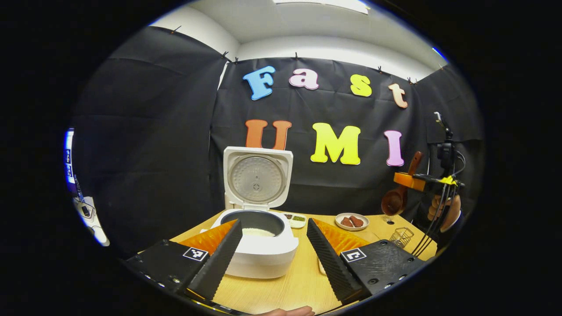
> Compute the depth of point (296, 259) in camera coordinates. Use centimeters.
Approximately 35.2cm
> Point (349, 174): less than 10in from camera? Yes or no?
No
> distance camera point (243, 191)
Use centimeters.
Approximately 45.7cm
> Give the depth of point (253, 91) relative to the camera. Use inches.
Approximately 34.6in
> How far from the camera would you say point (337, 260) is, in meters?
Approximately 0.062m
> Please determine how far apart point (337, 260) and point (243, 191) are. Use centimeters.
Approximately 43.0cm
